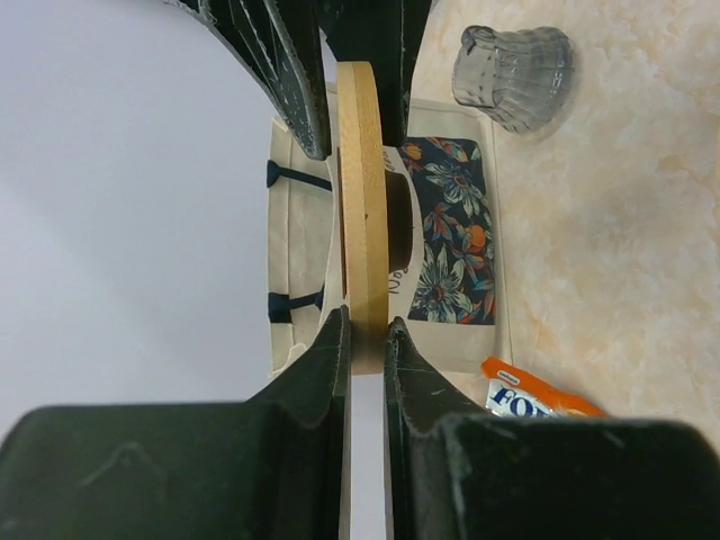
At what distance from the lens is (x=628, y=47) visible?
1.283 feet

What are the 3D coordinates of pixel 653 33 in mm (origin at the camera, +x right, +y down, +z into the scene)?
(245, -203, 371)

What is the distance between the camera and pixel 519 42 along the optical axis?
427 mm

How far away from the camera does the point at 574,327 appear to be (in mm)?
436

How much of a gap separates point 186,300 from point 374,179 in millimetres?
537

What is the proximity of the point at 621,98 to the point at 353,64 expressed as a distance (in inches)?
14.31

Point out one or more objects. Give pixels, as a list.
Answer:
- clear ribbed glass dripper (512, 61)
- ring (363, 204)

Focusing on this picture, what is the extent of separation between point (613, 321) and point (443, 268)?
164 mm

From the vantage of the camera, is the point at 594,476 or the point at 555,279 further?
the point at 555,279

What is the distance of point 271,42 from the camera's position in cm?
16.4

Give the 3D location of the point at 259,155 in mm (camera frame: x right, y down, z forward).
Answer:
(-167, -180, 689)

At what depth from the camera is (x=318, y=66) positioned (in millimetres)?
157

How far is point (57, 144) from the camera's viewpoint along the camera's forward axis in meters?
0.586

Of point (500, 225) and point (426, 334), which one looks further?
point (500, 225)

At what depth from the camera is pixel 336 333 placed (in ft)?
0.405

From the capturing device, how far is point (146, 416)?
34 mm

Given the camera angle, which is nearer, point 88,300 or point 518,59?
point 518,59

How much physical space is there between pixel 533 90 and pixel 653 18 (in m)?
0.107
